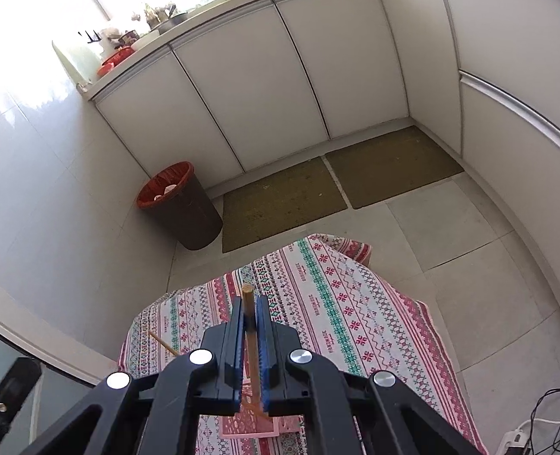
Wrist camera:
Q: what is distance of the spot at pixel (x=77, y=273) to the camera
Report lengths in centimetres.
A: Approximately 57.4 cm
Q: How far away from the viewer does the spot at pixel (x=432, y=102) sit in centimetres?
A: Approximately 80.2 cm
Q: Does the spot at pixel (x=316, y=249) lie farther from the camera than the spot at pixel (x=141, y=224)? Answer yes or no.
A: No
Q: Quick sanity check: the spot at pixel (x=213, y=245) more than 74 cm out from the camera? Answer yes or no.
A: Yes
